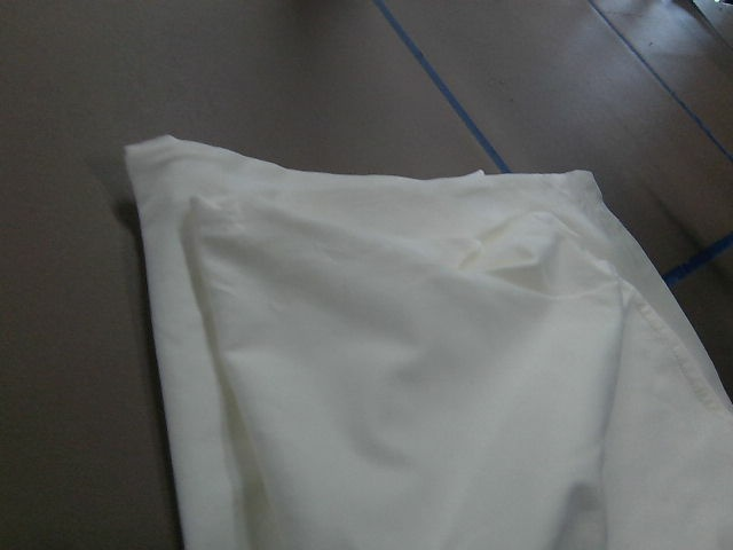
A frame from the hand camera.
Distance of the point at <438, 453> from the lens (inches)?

The camera is separated from the point at <438, 453> by 8.5 in.

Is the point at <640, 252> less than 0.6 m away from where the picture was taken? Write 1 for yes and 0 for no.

1

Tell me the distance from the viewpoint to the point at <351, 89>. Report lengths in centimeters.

The point at <351, 89> has a depth from the camera of 35.5 cm.

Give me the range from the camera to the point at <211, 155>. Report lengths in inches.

Relative to the camera, the point at <211, 155> sits at a depth of 10.2 in.

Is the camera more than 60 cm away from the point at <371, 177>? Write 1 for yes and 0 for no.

0

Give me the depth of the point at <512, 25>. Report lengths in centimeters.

In this image, the depth of the point at <512, 25> is roughly 53.4 cm.

